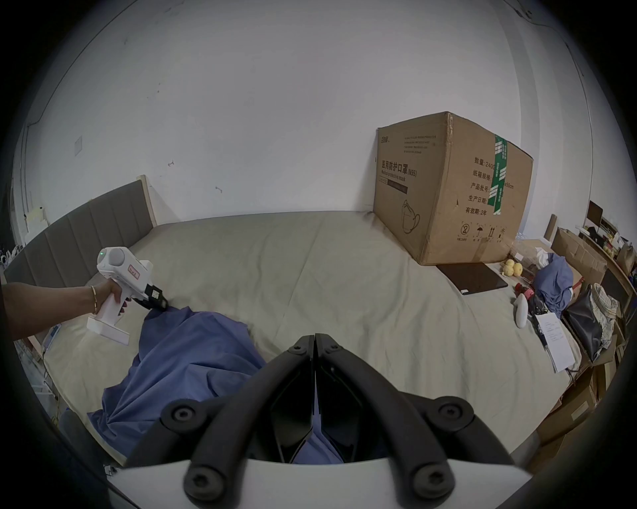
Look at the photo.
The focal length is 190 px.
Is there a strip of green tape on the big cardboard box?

Yes, a green strip of tape runs down one side of the box.

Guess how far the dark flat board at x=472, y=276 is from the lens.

In camera coordinates, the dark flat board at x=472, y=276 has a depth of 510 mm.

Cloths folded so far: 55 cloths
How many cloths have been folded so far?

55 cloths have been folded so far.

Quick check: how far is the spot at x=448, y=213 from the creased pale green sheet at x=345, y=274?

A straight line from the spot at x=448, y=213 to the creased pale green sheet at x=345, y=274 would be 379 mm long.

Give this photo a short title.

Handling blue cloth on a bed

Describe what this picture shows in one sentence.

A hand holds a white gripper device at a blue cloth on a bed with a pale sheet, with a big cardboard box and assorted clutter on the right and another gripper's black jaws in the foreground.

